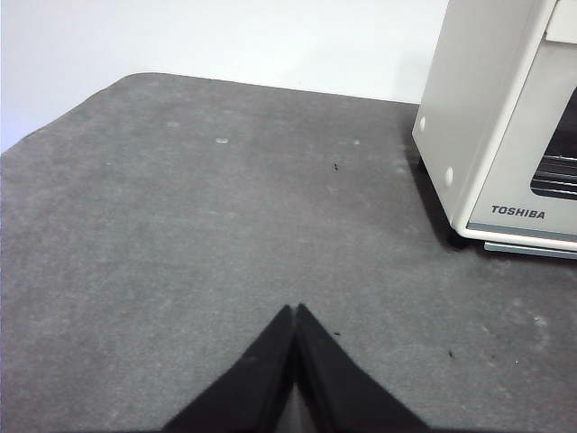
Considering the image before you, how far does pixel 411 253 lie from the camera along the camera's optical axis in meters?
0.356

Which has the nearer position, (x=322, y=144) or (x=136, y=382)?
(x=136, y=382)

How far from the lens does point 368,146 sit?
543mm

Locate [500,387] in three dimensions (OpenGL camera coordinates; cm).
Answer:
(12.6, -10.4, -25.2)

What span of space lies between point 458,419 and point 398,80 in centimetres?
58.3

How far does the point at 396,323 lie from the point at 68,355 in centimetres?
20.9

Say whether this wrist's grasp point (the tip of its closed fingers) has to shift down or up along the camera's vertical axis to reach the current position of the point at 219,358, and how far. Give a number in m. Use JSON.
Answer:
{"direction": "down", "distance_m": 0.056}

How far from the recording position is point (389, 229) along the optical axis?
0.384 meters

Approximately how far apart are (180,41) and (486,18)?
0.514 meters

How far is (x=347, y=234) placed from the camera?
371 millimetres

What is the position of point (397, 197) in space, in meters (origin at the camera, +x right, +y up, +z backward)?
(0.109, 0.021, -0.437)

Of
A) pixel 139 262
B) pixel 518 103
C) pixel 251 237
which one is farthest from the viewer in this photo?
pixel 251 237

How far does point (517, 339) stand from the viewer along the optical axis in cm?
28.5

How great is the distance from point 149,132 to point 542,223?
1.428 feet

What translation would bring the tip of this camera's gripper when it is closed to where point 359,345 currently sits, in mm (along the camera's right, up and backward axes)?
(41, -54, -146)

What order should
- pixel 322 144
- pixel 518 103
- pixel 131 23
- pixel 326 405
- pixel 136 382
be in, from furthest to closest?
1. pixel 131 23
2. pixel 322 144
3. pixel 518 103
4. pixel 136 382
5. pixel 326 405

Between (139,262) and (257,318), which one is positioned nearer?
(257,318)

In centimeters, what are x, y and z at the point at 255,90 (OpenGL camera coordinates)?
(-6.8, 21.5, -69.5)

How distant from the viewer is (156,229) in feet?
1.148

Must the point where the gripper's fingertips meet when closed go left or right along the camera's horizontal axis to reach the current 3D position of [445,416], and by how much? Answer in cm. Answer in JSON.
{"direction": "right", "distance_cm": 8.4}

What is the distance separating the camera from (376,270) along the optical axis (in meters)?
0.333

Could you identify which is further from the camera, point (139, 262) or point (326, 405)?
point (139, 262)

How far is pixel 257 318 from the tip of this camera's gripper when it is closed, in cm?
16.3

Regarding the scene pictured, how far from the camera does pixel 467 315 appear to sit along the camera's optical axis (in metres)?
0.300

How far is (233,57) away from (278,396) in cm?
68.2

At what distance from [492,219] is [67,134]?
1.521 feet

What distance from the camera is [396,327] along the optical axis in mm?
284
